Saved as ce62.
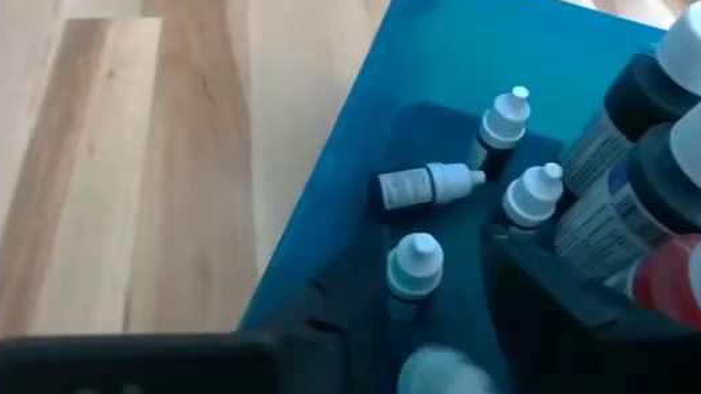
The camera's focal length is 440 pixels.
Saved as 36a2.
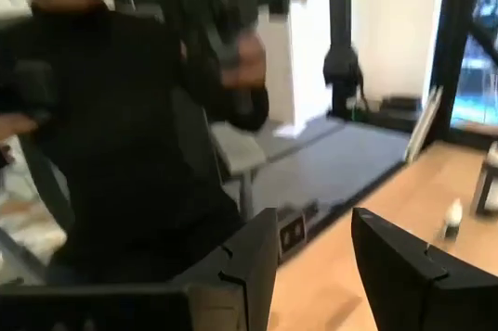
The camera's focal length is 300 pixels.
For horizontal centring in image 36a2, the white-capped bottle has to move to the left.
